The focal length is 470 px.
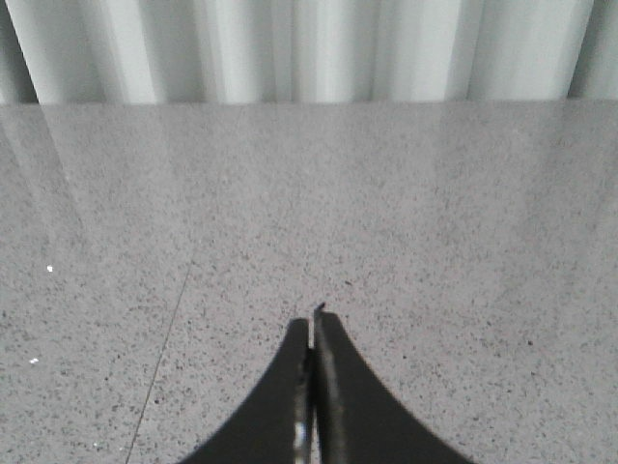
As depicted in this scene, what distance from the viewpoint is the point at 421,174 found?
487 millimetres

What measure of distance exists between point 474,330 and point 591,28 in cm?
52.2

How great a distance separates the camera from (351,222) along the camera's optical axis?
0.420 m

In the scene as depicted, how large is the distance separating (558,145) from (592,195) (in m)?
0.105

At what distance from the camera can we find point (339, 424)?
0.070 m

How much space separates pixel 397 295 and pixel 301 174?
0.627 feet

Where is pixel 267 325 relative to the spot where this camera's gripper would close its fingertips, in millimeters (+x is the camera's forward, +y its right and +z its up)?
(207, -29, -39)

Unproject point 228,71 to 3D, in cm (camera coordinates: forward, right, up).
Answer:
(62.9, -10.2, 19.7)

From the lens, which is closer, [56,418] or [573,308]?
[56,418]

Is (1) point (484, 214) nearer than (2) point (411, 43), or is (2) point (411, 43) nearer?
(1) point (484, 214)

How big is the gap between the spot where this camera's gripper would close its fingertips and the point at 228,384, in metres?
0.189

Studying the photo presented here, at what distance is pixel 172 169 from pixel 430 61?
36.1 centimetres

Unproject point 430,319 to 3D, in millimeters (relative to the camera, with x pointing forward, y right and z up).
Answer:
(326, 85, -67)

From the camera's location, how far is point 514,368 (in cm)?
29.4

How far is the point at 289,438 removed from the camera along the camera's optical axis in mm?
67

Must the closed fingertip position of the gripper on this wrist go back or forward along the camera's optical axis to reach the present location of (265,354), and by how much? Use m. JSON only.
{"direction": "forward", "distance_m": 0.187}

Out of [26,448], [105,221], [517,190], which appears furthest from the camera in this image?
[517,190]

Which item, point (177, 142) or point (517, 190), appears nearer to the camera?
point (517, 190)

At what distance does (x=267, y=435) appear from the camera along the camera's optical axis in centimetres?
6.7

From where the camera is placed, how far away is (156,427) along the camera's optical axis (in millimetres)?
264

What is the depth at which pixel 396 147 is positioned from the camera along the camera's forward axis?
53.8 cm

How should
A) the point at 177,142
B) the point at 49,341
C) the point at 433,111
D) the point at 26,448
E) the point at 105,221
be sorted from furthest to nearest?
the point at 433,111 → the point at 177,142 → the point at 105,221 → the point at 49,341 → the point at 26,448

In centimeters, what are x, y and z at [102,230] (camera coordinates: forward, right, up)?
(41.4, -17.6, -0.8)

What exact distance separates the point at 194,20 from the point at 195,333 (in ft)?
1.511

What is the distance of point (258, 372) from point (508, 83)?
552 mm

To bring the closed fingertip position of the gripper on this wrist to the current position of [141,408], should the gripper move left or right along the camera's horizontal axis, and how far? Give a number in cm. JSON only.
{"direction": "left", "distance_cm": 9.7}

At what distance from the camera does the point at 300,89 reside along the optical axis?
25.78 inches
